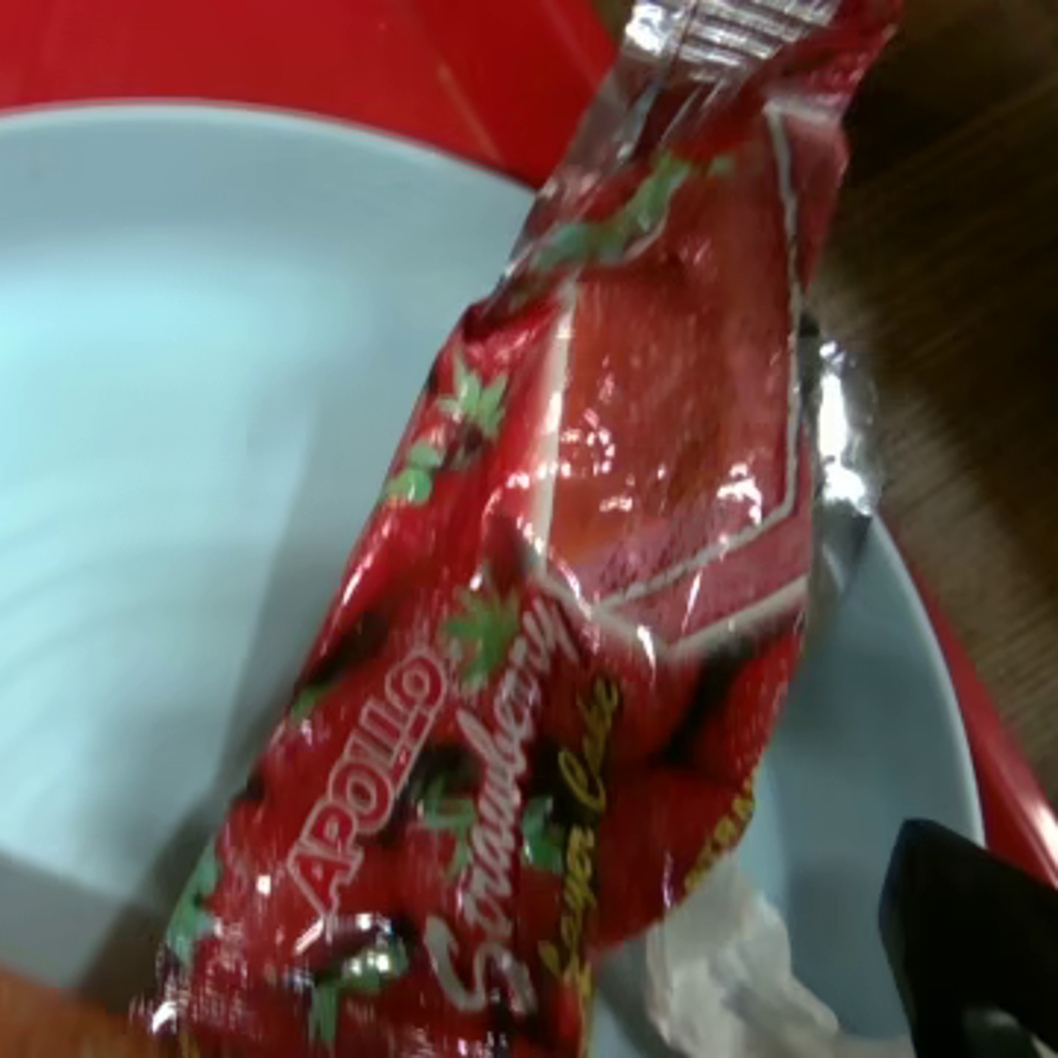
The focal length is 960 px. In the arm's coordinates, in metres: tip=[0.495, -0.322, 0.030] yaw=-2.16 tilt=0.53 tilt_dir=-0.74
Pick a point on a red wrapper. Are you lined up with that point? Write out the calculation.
Red wrapper: pixel (498, 797)
Spot straight below the gripper: (411, 808)
Error right in the image: about 0.006 m
Error up in the image: about 0.007 m
Image right, in the arm's axes = (cos(yaw), sin(yaw)) = (cos(-2.16), sin(-2.16)) = (-0.556, -0.831)
Image up, in the arm's axes = (-sin(yaw), cos(yaw)) = (0.831, -0.556)
Move = error right * image right + error up * image up = 0.006 * (-0.556, -0.831) + 0.007 * (0.831, -0.556) = (0.002, -0.009) m
Goal = tip + move = (0.495, -0.322) + (0.002, -0.009) = (0.497, -0.331) m
Distance to move = sqrt(0.002^2 + (-0.009)^2) = 0.009 m
Lined up (within 0.02 m)? 0.009 < 0.02, so yes
